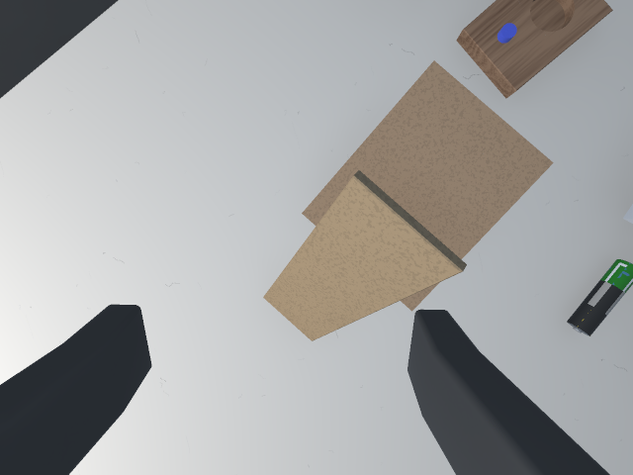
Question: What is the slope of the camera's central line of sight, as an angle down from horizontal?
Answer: 83°

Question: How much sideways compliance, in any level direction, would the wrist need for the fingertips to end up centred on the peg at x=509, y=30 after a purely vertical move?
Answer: 179 millimeters

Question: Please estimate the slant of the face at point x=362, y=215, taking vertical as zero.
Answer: 36°

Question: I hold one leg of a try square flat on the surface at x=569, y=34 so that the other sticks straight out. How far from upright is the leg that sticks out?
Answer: 0°

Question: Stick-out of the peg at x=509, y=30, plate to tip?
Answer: 6 millimeters

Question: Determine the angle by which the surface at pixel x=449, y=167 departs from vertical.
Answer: 90°

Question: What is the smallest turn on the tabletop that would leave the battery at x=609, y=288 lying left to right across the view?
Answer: 56°

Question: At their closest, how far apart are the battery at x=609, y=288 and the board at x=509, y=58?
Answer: 122 millimeters

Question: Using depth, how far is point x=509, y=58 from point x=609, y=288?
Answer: 152 millimeters

